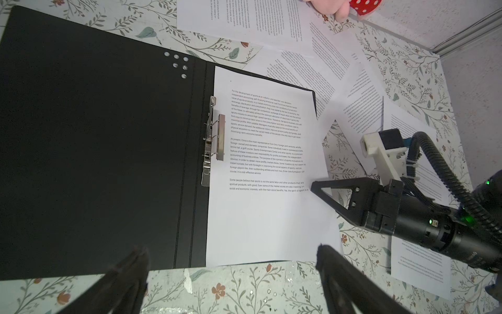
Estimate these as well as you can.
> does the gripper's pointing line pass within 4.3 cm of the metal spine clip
Yes.
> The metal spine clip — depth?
27.4 cm.
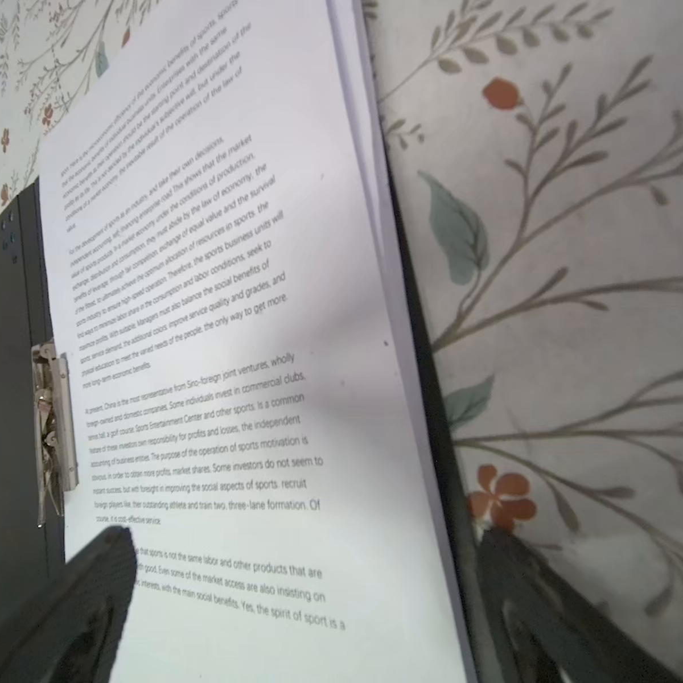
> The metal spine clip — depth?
22.1 cm.
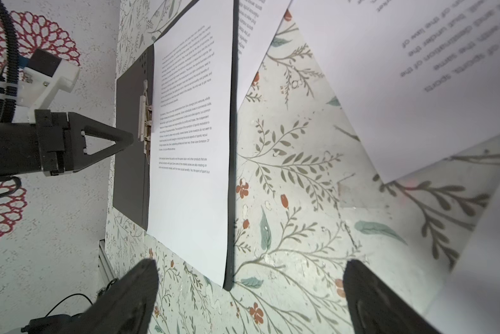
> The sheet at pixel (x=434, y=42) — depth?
10.1 cm.
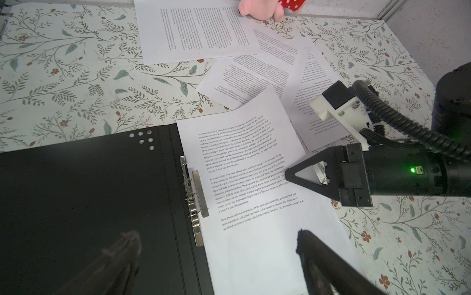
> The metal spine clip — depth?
27.2 cm.
